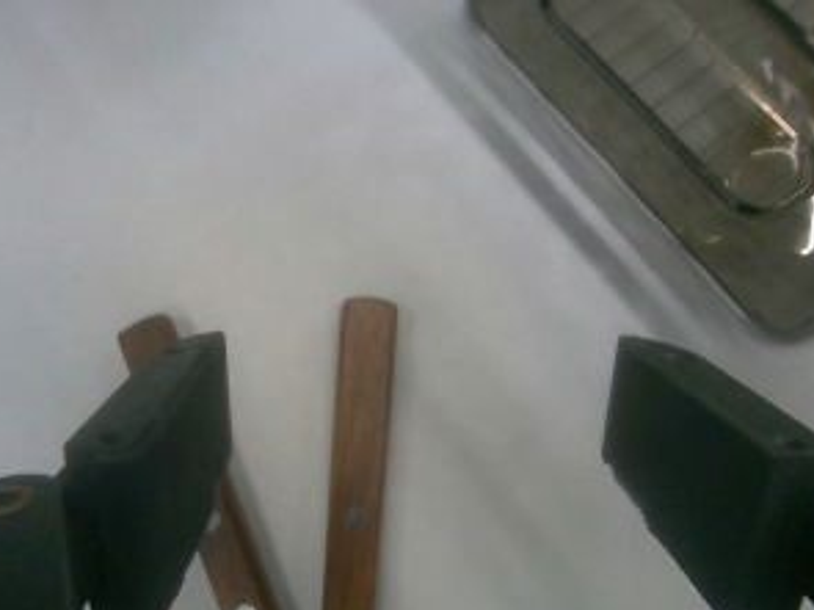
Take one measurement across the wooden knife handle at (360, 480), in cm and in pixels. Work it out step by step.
Actual size: about 1.3 cm
Edge pixels: (332, 479), (382, 482)
Size in the image = sqrt((382 - 332)^2 + (482 - 479)^2) = 50 px
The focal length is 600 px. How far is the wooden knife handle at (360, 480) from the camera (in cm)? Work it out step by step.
Distance = focal length * actual size / size in the image = 600 * 1.3 / 50 = 15.6 cm
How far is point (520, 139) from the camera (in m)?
0.191
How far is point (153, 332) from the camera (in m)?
0.175
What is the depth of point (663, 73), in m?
0.144
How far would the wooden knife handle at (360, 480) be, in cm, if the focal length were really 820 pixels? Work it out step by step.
Distance = focal length * actual size / size in the image = 820 * 1.3 / 50 = 21.3 cm
